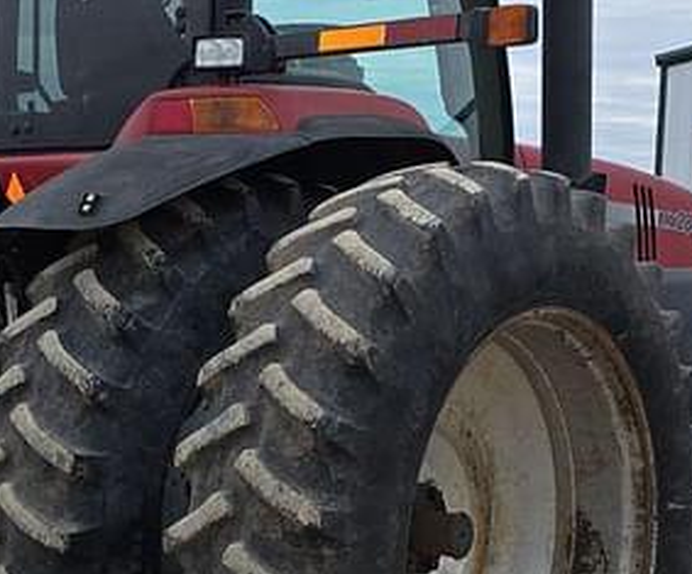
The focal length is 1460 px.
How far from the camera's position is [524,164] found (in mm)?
4816

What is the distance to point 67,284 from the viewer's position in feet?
9.49

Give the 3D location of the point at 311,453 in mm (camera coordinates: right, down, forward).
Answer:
(-61, 293, 2559)

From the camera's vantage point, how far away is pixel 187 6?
349 centimetres

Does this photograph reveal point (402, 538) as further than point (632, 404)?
No

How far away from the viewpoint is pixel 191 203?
3.01m

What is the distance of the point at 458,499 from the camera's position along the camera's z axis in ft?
11.7

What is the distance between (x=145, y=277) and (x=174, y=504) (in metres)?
0.46

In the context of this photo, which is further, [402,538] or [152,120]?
[152,120]

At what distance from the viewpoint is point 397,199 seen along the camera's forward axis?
2.85 m

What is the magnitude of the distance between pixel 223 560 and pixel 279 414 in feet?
0.91

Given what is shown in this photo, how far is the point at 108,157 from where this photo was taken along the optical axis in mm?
2978

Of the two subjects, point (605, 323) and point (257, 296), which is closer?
point (257, 296)

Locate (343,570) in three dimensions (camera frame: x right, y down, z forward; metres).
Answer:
(0.00, 0.50, 2.55)

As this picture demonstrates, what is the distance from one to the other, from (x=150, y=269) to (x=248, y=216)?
1.01 feet

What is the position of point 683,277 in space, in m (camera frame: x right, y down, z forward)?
(1.21, -0.03, 5.32)

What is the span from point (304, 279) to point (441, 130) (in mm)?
1602

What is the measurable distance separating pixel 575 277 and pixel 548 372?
14.8 inches

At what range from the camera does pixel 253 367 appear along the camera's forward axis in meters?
2.64

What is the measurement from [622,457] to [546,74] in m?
1.53

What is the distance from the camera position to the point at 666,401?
11.4ft
